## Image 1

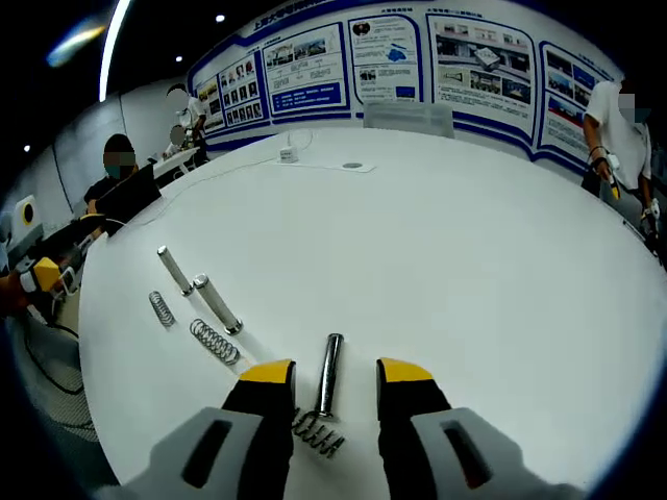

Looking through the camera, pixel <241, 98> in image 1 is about 239.6 cm away.
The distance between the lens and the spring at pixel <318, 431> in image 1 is 9.7 cm.
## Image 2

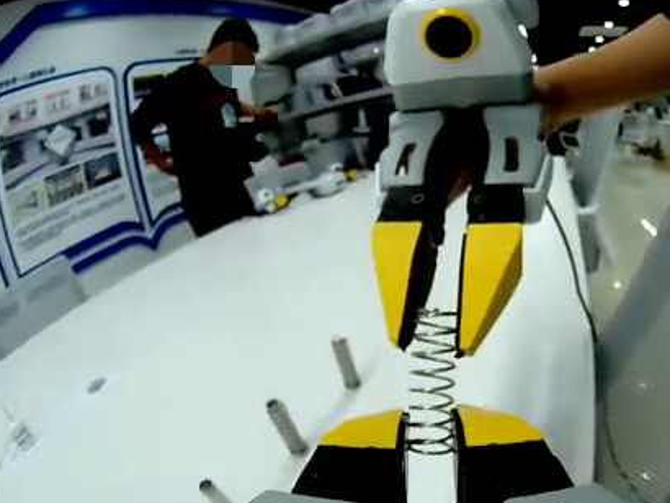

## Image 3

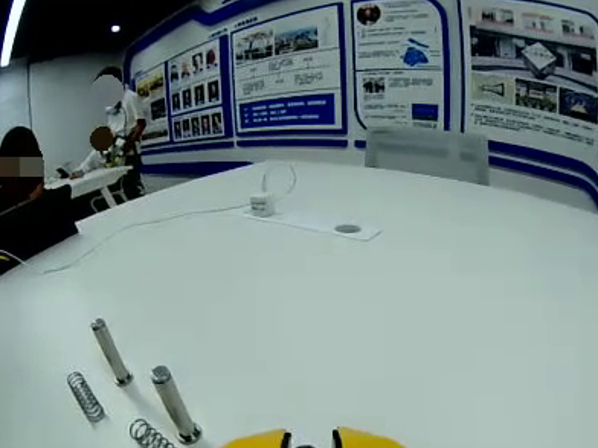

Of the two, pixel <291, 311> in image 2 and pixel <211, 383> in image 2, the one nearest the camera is pixel <211, 383> in image 2.
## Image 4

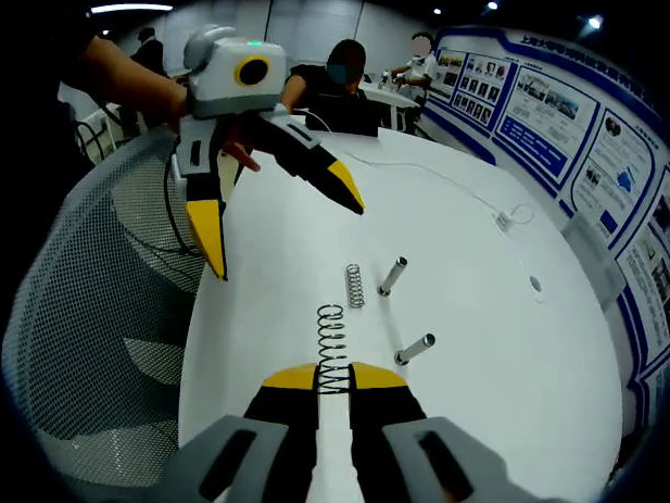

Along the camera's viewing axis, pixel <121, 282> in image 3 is 37.2 cm out.
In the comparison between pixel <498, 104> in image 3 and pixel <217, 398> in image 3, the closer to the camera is pixel <217, 398> in image 3.
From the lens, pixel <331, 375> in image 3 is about 21.1 cm away.
